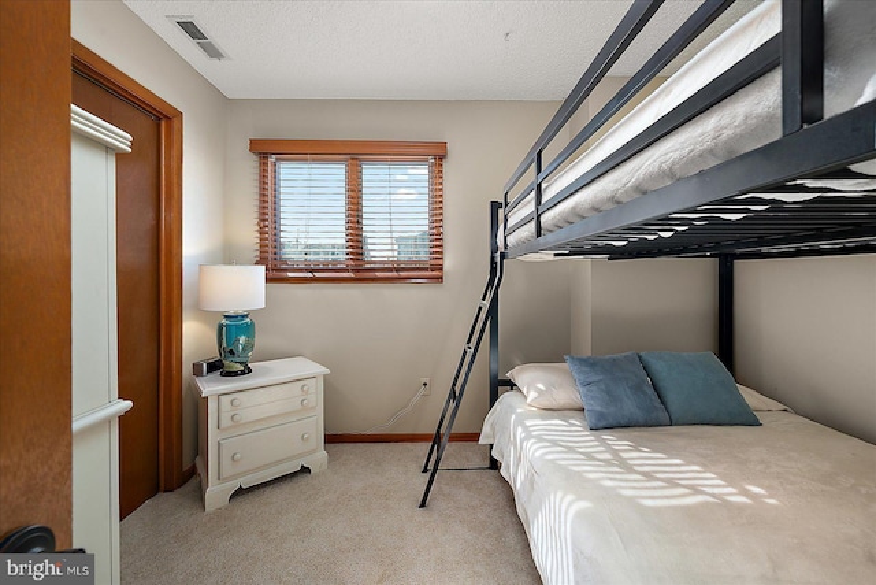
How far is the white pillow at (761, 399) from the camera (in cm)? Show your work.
Opposite edges: (736, 386), (792, 412)
Real size ≈ 31.9 cm
Apparent size = sqrt((792 - 736)^2 + (412 - 386)^2) = 62 px
Focal length ≈ 410 px
Depth = focal length * real size / apparent size = 410 * 31.9 / 62 = 211.0 cm
